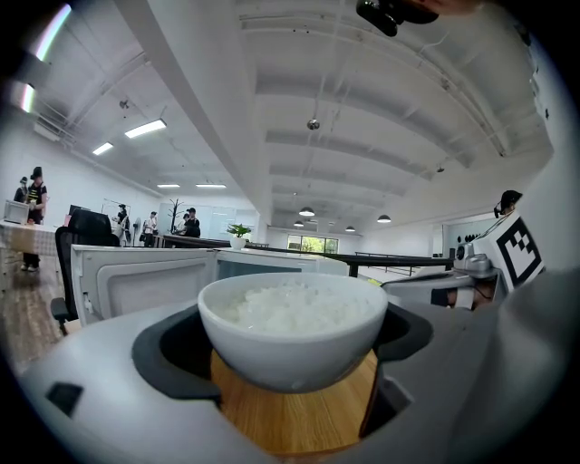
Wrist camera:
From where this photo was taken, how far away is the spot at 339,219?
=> 6013 mm
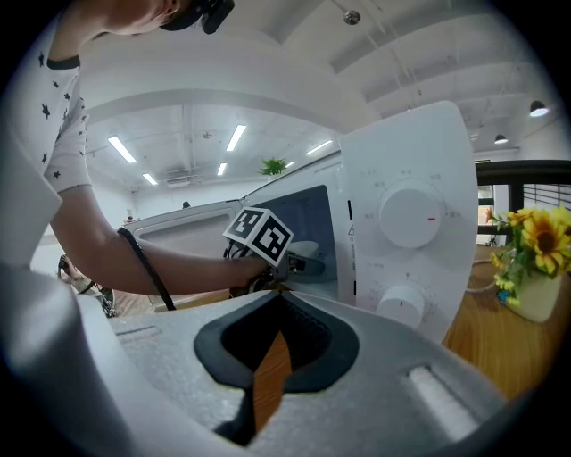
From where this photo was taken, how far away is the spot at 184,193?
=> 4661 mm
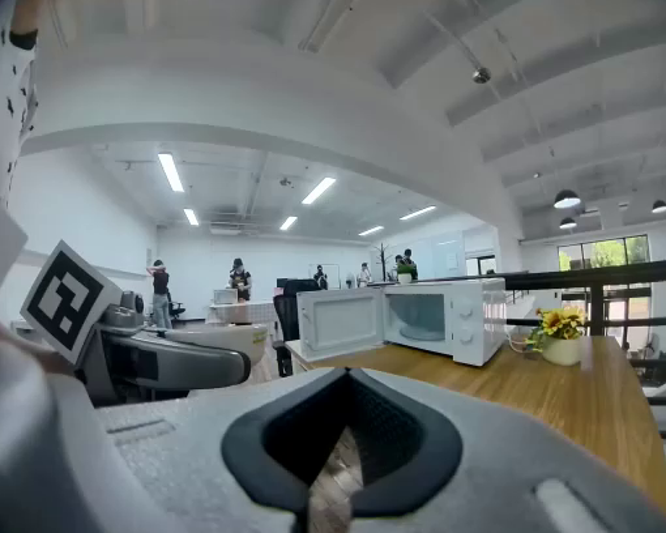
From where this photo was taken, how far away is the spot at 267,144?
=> 1457 mm
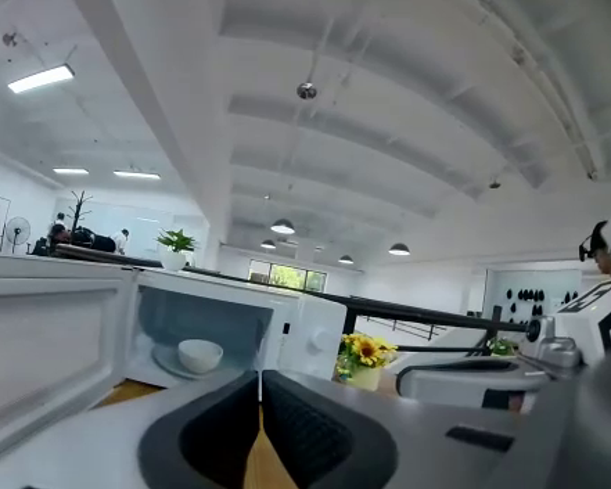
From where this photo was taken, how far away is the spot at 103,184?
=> 3629 mm
